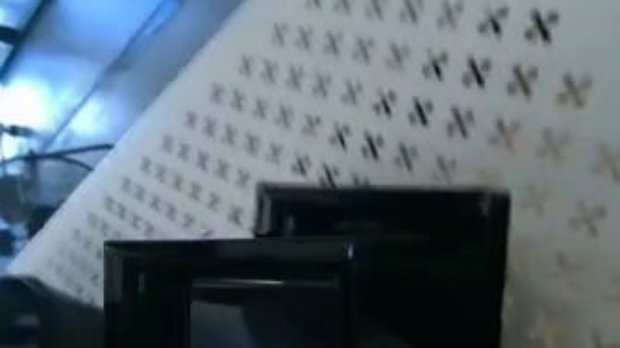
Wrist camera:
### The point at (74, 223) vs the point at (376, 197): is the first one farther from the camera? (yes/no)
Yes.

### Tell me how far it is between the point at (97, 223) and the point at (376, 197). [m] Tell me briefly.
Around 0.165 meters, point to point.

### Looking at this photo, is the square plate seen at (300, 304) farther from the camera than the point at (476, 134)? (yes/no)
No.

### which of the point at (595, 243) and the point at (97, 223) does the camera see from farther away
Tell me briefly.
The more distant is the point at (97, 223).

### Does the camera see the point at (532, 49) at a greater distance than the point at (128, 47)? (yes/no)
No.

